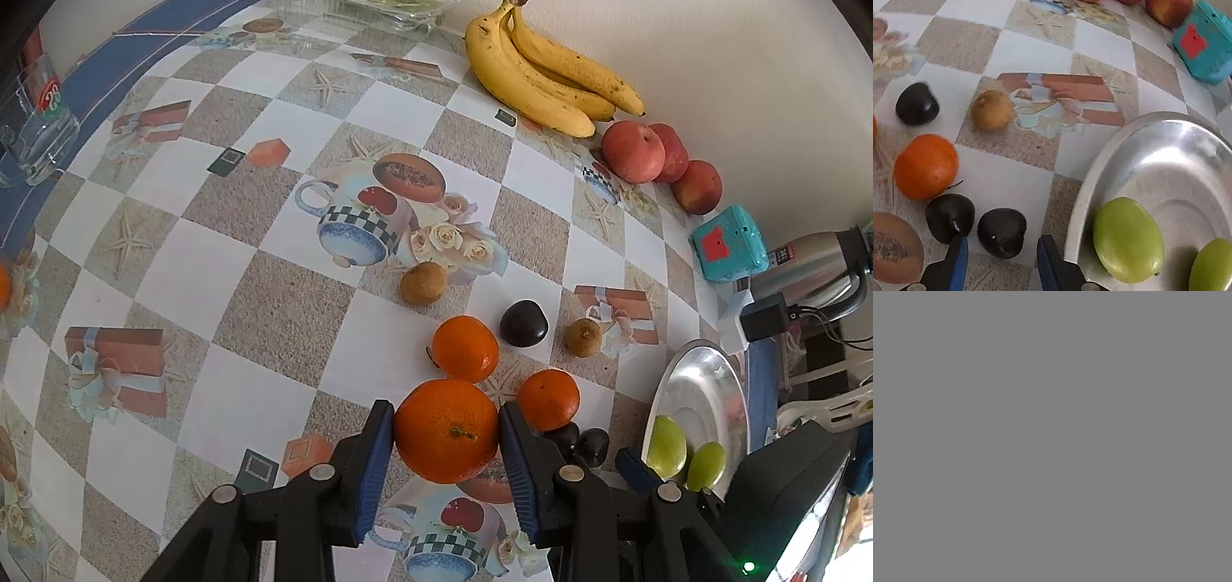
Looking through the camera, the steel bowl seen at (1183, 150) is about nineteen centimetres away.
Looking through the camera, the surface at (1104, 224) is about thirteen centimetres away.
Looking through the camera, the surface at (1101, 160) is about fourteen centimetres away.
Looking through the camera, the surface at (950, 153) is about twelve centimetres away.
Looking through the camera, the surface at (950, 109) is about sixteen centimetres away.
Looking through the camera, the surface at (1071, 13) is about twenty-five centimetres away.
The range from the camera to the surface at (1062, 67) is twenty-one centimetres.
